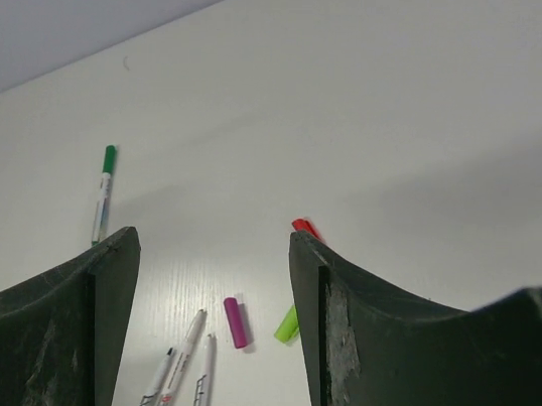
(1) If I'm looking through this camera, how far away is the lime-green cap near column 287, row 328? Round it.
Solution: 13 inches.
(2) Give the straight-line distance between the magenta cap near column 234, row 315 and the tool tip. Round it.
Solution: 8 inches.
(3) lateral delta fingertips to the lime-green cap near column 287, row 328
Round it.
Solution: Right 2 inches.
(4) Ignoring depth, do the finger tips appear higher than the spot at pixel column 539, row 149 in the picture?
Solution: No.
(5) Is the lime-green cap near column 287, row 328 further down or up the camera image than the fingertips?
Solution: Down.
